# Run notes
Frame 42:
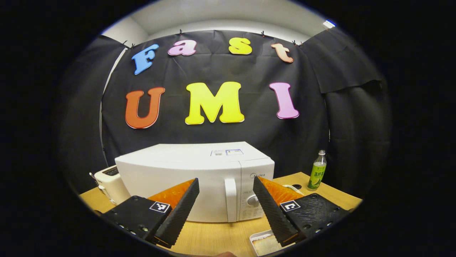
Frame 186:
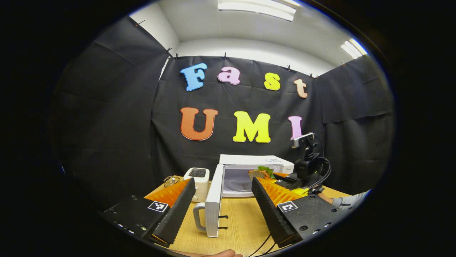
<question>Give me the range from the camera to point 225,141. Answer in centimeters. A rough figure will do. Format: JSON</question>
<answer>{"value_cm": 91}</answer>
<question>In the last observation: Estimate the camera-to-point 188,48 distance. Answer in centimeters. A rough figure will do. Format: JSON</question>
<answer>{"value_cm": 100}</answer>
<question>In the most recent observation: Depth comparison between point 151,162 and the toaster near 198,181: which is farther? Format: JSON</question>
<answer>{"value": "point 151,162"}</answer>
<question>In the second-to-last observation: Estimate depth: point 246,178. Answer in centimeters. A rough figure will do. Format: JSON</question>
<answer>{"value_cm": 20}</answer>
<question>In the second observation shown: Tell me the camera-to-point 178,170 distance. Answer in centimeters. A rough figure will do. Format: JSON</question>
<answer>{"value_cm": 84}</answer>
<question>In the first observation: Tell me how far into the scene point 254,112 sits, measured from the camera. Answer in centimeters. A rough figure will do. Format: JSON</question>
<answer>{"value_cm": 64}</answer>
